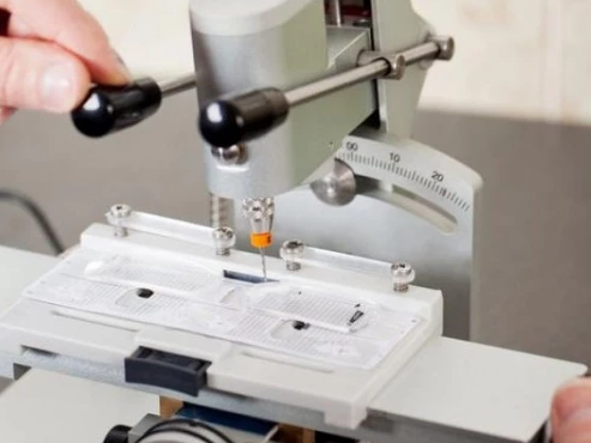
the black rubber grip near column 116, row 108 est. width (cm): 1.8
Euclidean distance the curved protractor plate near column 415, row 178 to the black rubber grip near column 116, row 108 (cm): 14.6
